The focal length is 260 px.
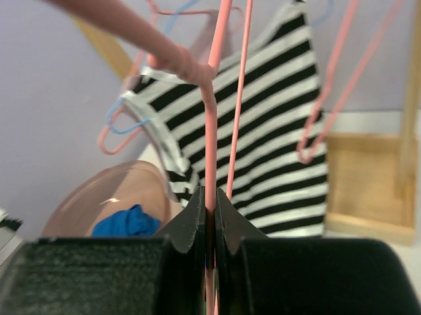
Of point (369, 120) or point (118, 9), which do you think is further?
point (369, 120)

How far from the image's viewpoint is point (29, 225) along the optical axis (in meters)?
0.750

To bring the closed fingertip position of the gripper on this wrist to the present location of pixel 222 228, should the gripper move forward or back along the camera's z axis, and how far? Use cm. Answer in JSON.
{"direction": "back", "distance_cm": 5.9}

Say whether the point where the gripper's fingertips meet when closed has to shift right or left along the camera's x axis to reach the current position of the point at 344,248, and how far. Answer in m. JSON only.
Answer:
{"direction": "right", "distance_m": 0.019}

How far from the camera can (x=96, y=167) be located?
91.6 cm

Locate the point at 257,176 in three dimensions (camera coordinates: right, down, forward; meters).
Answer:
(0.085, 0.031, 0.497)

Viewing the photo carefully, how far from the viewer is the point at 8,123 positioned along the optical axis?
0.689 m

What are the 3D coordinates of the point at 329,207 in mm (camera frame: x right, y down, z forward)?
(257, 104, 567)

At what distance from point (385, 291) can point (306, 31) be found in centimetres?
44.5

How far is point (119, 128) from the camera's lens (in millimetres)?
980

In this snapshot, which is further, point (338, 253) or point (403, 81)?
point (403, 81)

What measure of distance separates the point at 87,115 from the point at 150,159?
0.865 ft

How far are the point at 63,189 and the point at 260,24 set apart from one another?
762 mm

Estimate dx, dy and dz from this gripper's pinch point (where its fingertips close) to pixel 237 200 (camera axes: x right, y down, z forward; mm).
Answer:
(49, 59, 362)

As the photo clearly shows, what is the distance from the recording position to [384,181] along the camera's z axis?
0.551 meters

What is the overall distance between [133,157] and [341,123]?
763 millimetres

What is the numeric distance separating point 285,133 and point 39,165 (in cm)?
71.6

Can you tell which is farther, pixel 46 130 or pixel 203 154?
pixel 46 130

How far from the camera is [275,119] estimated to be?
1.479 ft

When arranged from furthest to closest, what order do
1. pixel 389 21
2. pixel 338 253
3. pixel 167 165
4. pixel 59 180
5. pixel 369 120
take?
pixel 59 180 → pixel 369 120 → pixel 389 21 → pixel 167 165 → pixel 338 253

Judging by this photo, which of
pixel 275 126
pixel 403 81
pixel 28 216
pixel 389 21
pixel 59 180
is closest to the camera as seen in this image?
pixel 275 126

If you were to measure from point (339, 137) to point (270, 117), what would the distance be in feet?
0.898

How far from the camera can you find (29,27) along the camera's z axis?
2.328 feet

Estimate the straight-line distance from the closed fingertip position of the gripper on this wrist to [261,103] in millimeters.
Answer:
314

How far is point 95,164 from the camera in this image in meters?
0.910

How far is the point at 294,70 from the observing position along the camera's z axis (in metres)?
0.416

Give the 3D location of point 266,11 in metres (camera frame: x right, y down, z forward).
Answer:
(0.125, -0.349, 0.596)
